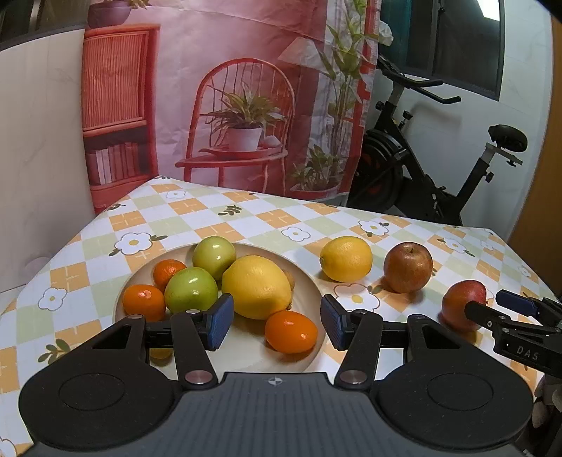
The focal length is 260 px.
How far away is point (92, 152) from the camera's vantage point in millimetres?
549

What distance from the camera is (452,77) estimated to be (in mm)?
1098

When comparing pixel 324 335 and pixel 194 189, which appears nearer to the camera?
pixel 324 335

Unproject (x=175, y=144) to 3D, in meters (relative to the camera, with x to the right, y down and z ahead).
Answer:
(-0.297, -0.276, 0.709)

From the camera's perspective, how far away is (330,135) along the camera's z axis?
110.4cm

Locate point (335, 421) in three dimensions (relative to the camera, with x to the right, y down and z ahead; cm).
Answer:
(1.3, 3.9, 4.5)

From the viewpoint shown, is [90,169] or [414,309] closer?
[414,309]

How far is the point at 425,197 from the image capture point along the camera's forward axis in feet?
3.794

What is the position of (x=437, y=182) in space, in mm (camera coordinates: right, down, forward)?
(934, -316, 1293)

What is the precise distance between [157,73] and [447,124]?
143.3cm

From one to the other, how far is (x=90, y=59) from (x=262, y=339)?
726mm

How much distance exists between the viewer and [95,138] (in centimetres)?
53.6

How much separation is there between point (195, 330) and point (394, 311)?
24.8 centimetres

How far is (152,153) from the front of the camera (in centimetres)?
66.7

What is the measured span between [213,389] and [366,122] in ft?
4.953

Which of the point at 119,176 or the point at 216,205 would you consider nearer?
the point at 216,205

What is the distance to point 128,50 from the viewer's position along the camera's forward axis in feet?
1.525

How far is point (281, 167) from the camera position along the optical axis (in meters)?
1.017

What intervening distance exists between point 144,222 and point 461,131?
1530 millimetres

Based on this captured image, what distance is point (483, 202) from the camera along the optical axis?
3.599ft

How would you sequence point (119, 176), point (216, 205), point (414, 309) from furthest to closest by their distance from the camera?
point (119, 176) → point (216, 205) → point (414, 309)

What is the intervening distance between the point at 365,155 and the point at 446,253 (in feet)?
3.506

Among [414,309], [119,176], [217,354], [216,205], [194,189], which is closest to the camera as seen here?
[217,354]
